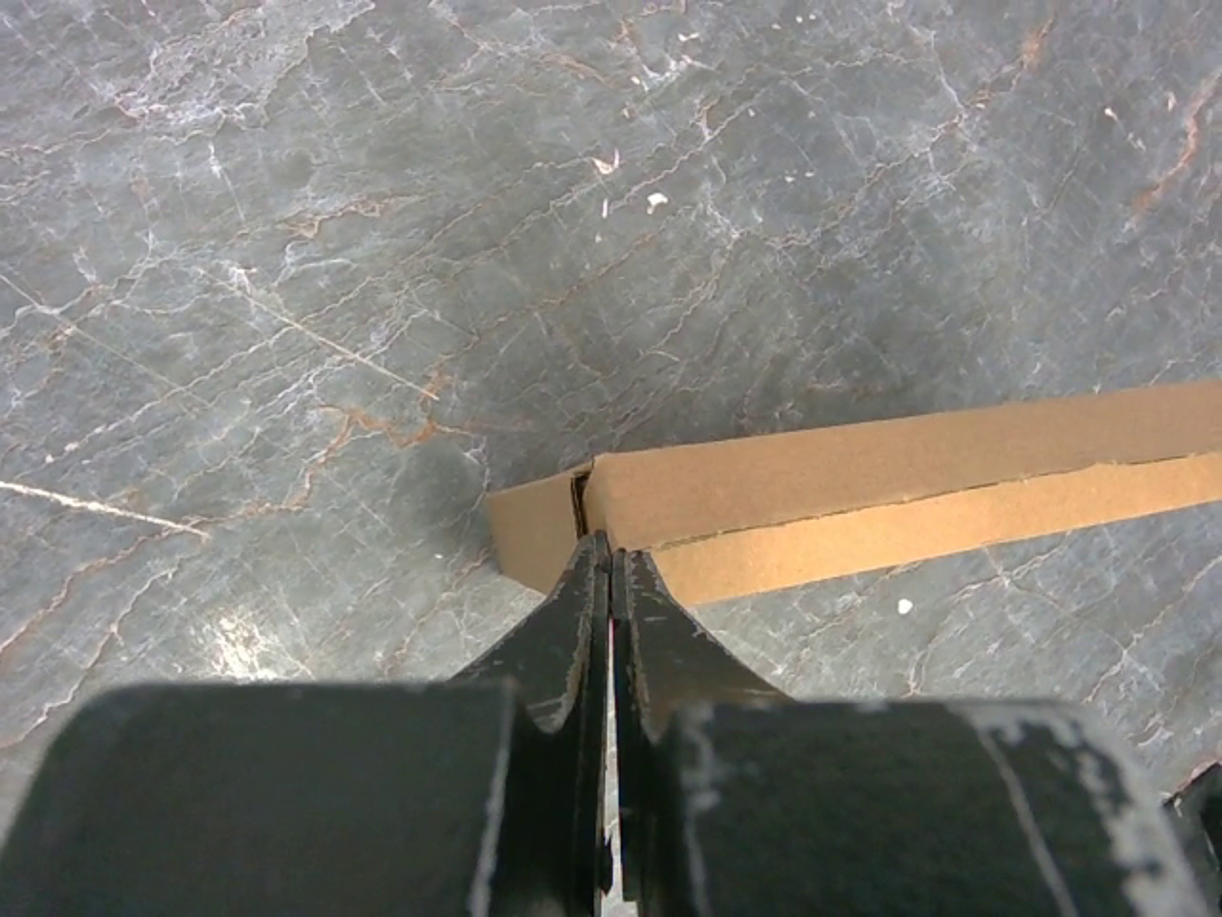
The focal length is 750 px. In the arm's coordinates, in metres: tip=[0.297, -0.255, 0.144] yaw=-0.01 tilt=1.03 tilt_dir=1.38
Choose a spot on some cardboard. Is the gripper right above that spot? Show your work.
Cardboard: at (736, 516)
Spot straight below the gripper: (531, 561)
Gap right in the image ≈ 0.023 m
Gap up in the image ≈ 0.008 m
Image right, in the arm's axes = (cos(yaw), sin(yaw)) = (cos(-0.01), sin(-0.01)) = (1.000, -0.010)
Image up, in the arm's axes = (-sin(yaw), cos(yaw)) = (0.010, 1.000)
Move = gap right × image right + gap up × image up = 0.023 × (1.000, -0.010) + 0.008 × (0.010, 1.000) = (0.023, 0.008) m
New position = tip + move = (0.297, -0.255) + (0.023, 0.008) = (0.320, -0.247) m
Length of the move = √(0.023² + 0.008²) = 0.024 m
Lined up (within 0.02 m)? 0.024 ≥ 0.02, so no
